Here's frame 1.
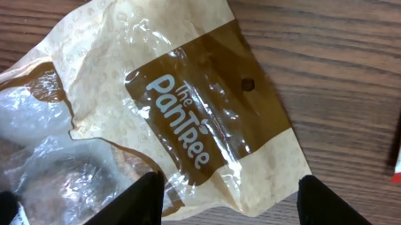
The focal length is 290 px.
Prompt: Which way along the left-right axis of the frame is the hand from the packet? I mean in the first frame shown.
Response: Right.

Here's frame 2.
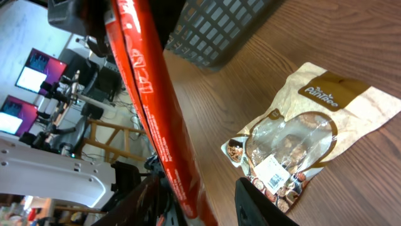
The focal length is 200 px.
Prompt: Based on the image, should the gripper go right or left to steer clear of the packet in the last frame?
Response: Left.

